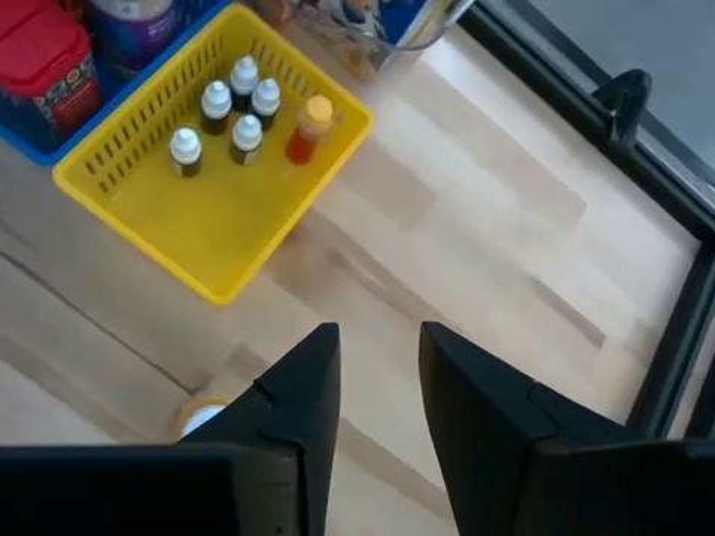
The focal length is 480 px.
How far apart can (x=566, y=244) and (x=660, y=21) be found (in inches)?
75.60

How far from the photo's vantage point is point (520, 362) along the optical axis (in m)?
0.367

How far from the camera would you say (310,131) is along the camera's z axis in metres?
0.293

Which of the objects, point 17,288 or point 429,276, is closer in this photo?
point 17,288

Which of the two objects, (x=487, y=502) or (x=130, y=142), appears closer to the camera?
(x=487, y=502)

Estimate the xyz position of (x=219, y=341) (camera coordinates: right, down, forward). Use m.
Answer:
(-0.087, 0.046, 0.304)

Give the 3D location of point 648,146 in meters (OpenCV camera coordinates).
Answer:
(0.251, -0.105, 0.421)

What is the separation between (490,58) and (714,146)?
5.917ft

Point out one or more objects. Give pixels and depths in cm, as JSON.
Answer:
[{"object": "yellow tray", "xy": [192, 224], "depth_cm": 31.1}]

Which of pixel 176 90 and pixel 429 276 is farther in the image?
pixel 429 276

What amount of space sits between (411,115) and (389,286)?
0.451 ft

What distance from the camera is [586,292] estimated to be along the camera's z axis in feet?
1.301

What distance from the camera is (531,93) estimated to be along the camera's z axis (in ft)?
1.377

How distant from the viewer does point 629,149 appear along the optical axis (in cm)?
41.3

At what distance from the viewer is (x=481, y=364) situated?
0.084 m

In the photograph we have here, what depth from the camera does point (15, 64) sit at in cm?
21.8

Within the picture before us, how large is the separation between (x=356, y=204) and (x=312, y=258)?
0.173ft

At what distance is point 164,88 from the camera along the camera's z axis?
274 millimetres
